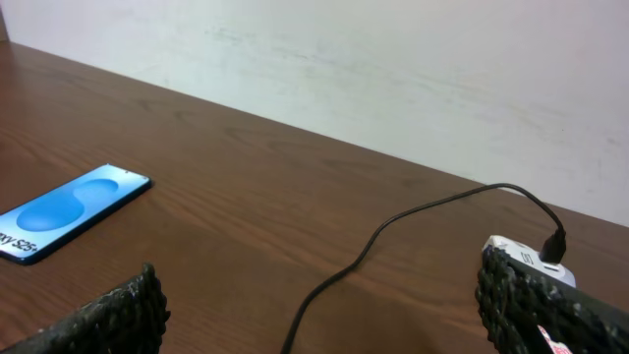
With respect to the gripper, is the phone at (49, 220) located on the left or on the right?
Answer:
left
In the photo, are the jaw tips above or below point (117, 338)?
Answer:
above
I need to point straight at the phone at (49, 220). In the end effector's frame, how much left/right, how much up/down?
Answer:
left by 264 mm, down by 101 mm
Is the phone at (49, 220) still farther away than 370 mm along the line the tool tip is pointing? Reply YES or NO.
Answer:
NO
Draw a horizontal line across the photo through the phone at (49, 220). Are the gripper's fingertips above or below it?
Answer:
below
